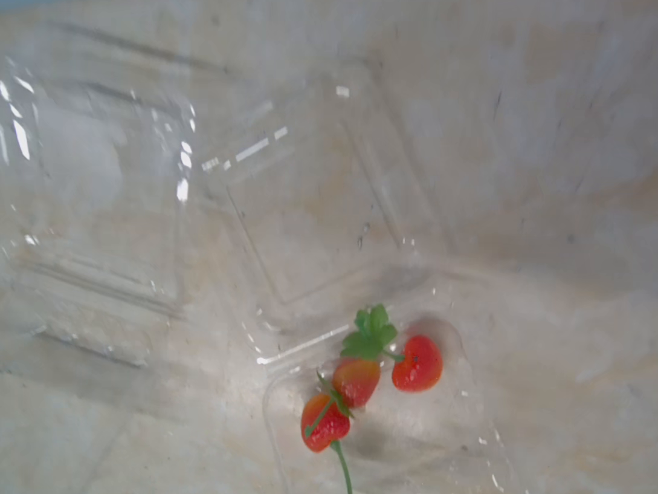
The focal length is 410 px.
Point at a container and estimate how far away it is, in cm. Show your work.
Pixel: (332, 241)
Edges: (267, 371), (454, 311)
Span in the image = √((454 − 267)² + (371 − 311)²) = 196 px
True span ≈ 9.9 cm
Distance from the camera = focal length × true span ÷ span in the image = 410 × 9.9 ÷ 196 = 20.7 cm
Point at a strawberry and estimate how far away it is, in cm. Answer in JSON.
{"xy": [417, 372], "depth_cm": 18.8}
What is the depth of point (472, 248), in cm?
18.8
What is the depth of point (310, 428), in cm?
19.3
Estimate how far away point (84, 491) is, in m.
0.238
